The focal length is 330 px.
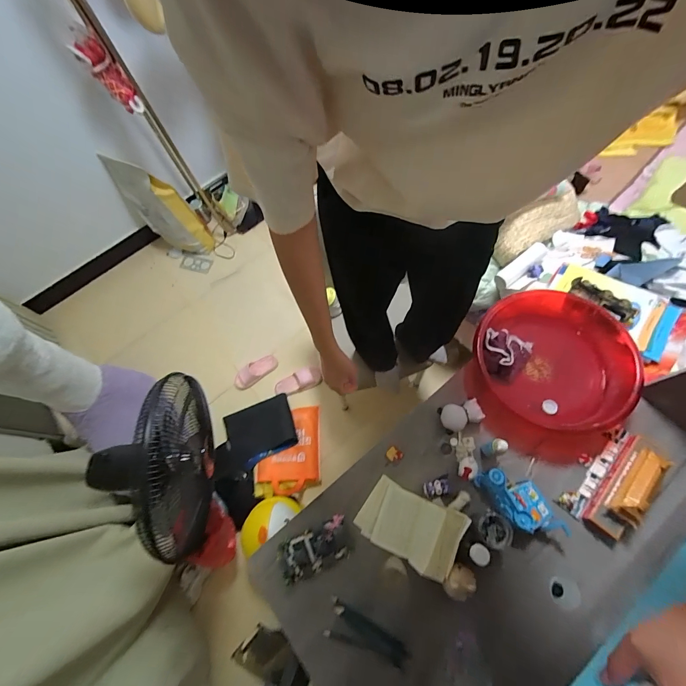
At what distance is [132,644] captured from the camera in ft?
3.207

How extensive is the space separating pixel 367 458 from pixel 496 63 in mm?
761

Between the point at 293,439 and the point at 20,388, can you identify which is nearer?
the point at 20,388

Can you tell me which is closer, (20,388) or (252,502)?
(20,388)

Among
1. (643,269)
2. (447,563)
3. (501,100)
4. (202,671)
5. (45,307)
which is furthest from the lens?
(45,307)

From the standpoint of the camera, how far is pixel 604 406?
751 millimetres

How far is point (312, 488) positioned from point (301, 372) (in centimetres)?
55.1

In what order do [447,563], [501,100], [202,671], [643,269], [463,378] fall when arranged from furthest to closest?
1. [202,671]
2. [643,269]
3. [463,378]
4. [447,563]
5. [501,100]

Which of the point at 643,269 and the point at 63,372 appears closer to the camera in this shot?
the point at 643,269

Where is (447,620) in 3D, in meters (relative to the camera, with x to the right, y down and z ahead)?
(0.215, 0.572, 0.678)

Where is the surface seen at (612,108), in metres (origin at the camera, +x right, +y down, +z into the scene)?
(0.180, -0.156, 0.219)

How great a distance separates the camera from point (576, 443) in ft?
2.450

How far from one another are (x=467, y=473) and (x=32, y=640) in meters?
1.113

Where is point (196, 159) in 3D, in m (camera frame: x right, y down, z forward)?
(-0.814, -1.021, 1.827)

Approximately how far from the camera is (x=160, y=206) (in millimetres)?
1813

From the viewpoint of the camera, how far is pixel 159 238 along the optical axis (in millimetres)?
2123

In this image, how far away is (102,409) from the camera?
1.302 metres

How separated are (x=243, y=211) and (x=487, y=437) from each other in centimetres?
191.6

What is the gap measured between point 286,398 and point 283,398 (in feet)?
0.055

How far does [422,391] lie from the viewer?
1581 mm

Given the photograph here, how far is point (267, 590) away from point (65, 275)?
2098mm

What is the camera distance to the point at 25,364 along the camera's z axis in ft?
3.344

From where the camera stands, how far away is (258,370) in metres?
1.727
